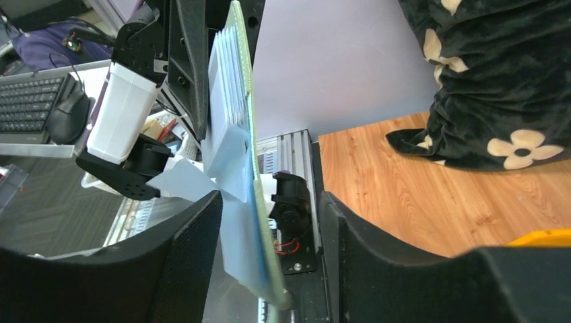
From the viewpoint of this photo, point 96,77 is 53.5 centimetres away.
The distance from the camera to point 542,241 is 41.2 centimetres.
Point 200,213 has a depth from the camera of 11.0 centimetres.
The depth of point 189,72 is 20.3 centimetres.
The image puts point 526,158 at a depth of 52.2 centimetres.
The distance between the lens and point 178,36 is 20.8 centimetres.
